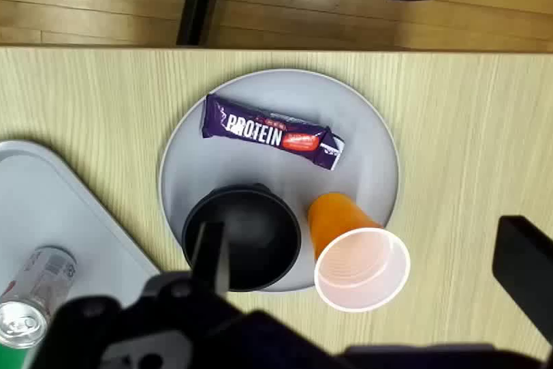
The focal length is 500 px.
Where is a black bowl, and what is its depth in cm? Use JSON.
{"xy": [253, 243], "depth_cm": 56.9}
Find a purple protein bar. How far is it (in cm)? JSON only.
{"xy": [270, 132], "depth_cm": 51.6}
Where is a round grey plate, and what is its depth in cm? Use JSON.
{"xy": [366, 127], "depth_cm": 53.7}
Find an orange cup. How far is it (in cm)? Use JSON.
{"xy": [335, 215], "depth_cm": 51.6}
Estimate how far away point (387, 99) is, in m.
0.531
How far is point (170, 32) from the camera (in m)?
1.243
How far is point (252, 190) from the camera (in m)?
0.502
